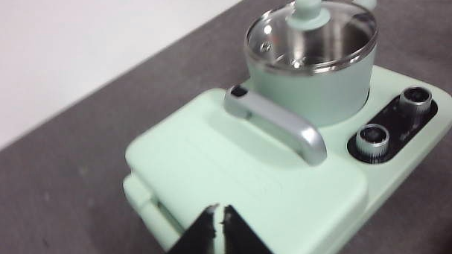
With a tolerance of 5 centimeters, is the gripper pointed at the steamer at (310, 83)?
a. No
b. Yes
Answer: a
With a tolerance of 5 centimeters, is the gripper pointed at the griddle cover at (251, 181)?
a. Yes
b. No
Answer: b
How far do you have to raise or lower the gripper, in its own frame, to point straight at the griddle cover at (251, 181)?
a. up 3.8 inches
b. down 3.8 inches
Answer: b
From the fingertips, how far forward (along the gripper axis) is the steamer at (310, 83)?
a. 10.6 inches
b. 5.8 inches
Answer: a
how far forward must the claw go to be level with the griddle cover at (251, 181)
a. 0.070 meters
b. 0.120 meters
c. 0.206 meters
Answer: c
